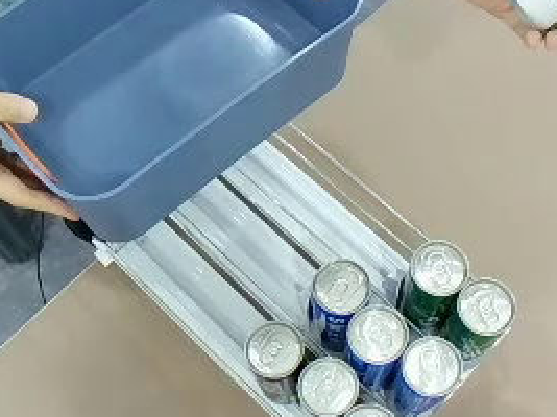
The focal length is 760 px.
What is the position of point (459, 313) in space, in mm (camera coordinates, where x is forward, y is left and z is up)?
(626, -155, -89)

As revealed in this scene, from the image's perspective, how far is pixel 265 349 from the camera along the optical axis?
2.091ft

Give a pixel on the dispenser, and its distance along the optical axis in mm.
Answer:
(243, 226), 816 mm

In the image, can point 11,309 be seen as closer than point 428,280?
No

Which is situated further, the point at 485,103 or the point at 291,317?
the point at 485,103

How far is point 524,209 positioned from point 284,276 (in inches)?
11.04

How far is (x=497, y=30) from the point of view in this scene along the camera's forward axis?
0.919m

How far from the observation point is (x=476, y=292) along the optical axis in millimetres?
634

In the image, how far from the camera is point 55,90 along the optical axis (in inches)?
24.53

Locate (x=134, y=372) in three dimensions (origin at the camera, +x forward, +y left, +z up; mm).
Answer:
(758, 149, -170)

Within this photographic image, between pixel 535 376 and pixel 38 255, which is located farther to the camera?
pixel 38 255

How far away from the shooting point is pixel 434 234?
0.808 m

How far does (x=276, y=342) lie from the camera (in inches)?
25.16

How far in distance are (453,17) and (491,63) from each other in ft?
0.267

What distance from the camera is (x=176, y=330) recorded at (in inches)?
30.48

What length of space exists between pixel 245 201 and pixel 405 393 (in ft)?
0.988

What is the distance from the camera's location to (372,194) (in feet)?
2.719

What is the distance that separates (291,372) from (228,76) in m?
0.258
